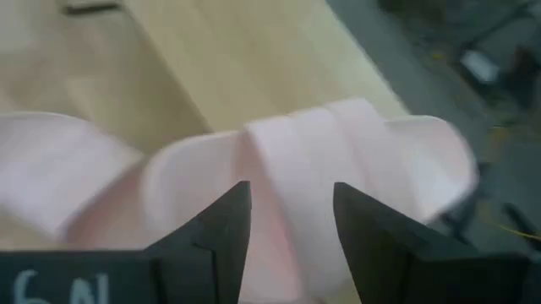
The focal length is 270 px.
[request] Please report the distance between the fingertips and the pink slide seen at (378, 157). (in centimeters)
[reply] 7.3cm
